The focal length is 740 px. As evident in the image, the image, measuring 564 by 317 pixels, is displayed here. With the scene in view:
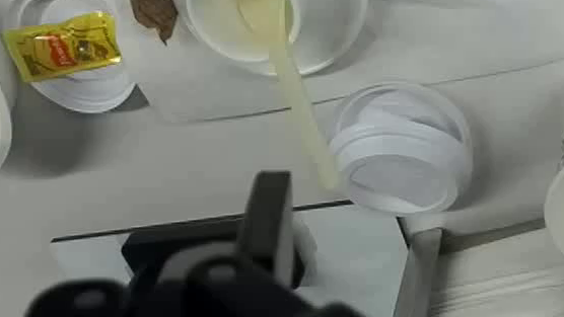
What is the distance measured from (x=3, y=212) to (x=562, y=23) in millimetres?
474

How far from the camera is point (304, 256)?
57.1 centimetres

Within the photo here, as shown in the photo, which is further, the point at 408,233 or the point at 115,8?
the point at 408,233

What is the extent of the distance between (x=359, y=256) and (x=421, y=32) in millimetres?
194

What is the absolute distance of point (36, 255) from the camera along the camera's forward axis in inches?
26.51

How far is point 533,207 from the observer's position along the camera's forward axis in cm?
48.8

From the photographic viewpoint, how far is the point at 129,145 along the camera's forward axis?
0.560 metres

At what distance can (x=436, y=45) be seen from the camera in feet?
1.425

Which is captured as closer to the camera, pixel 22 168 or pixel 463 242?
pixel 463 242

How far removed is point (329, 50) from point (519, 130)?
0.427 ft

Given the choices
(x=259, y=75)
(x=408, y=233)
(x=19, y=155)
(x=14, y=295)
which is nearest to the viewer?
(x=259, y=75)

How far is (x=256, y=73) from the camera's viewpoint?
1.530 feet

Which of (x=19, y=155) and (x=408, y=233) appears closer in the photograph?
(x=408, y=233)

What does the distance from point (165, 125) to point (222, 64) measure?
0.086m

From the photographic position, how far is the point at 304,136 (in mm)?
378

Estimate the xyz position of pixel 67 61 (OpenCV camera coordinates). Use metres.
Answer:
(-0.141, -0.066, 0.508)

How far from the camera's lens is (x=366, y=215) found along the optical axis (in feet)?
1.740

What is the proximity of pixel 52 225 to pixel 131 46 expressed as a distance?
224 mm

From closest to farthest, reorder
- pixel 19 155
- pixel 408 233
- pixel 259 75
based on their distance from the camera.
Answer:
1. pixel 259 75
2. pixel 408 233
3. pixel 19 155

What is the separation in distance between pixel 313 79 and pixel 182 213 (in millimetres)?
175

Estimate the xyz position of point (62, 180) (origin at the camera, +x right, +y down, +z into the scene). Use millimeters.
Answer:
(-170, 16, 604)

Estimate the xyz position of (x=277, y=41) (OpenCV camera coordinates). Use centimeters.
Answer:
(-0.2, -6.4, 40.1)

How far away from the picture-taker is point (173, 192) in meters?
0.577
